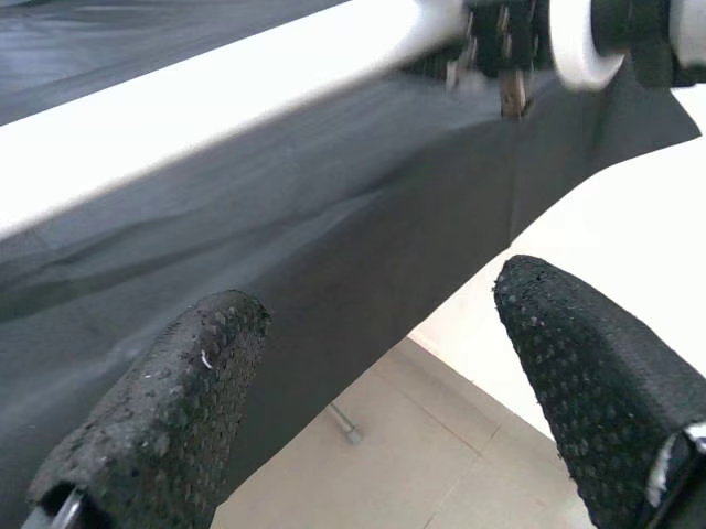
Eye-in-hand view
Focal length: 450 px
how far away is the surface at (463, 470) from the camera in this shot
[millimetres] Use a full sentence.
In this image, the depth of the surface at (463, 470) is roughly 823 millimetres.
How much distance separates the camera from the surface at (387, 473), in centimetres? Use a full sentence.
The depth of the surface at (387, 473) is 81.9 centimetres.
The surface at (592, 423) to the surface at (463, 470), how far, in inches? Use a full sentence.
A straight line from the surface at (592, 423) to the surface at (463, 470) would be 33.6 inches long.
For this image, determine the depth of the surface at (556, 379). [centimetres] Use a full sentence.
The surface at (556, 379) is at a depth of 7.7 centimetres.
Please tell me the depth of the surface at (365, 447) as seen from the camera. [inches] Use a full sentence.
Measured from the camera, the surface at (365, 447) is 33.3 inches away.
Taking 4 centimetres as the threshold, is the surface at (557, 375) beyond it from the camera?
yes
